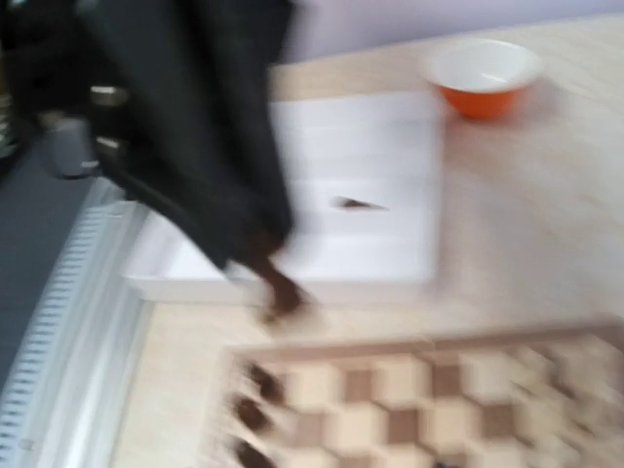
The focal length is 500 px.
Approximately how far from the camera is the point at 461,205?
1.465ft

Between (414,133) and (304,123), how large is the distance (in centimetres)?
13.6

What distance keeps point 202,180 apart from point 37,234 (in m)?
0.56

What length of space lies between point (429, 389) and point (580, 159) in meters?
0.29

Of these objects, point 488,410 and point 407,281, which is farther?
point 407,281

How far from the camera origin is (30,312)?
481mm

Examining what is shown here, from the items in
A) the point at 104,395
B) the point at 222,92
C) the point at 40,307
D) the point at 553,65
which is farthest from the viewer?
the point at 553,65

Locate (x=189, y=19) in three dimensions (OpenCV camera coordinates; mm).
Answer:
(-30, -54, 118)

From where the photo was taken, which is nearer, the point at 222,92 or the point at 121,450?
the point at 222,92

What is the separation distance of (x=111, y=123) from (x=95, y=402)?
1.065 ft

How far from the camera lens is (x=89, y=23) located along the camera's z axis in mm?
107

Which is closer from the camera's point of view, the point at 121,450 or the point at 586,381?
the point at 586,381

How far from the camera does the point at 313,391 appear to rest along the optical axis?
12.84 inches

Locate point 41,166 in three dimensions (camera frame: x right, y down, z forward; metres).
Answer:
(-0.407, -0.104, 0.703)

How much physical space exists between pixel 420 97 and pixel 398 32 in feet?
0.81

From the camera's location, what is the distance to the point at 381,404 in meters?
0.31

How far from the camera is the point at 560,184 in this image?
0.43 metres

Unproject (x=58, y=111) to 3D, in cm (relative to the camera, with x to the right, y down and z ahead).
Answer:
(-8.2, -4.0, 15.1)

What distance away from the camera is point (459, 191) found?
0.46m

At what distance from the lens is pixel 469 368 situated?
309 mm

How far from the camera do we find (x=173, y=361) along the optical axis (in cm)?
40.2

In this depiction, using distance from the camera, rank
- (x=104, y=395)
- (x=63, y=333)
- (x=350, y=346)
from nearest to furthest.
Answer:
(x=350, y=346) < (x=104, y=395) < (x=63, y=333)

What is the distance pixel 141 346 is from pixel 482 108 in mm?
410
